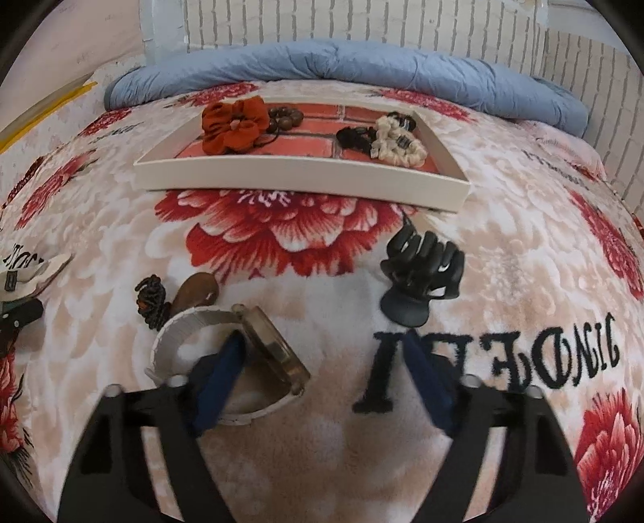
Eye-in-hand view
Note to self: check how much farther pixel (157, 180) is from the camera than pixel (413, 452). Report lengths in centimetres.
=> 11.6 cm.
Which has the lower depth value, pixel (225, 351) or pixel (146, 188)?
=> Pixel (225, 351).
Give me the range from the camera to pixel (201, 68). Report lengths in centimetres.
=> 56.6 cm.
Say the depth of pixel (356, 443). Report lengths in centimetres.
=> 9.1 cm.
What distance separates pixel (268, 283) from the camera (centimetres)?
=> 15.0 cm.
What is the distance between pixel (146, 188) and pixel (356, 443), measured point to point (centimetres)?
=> 28.9 cm.
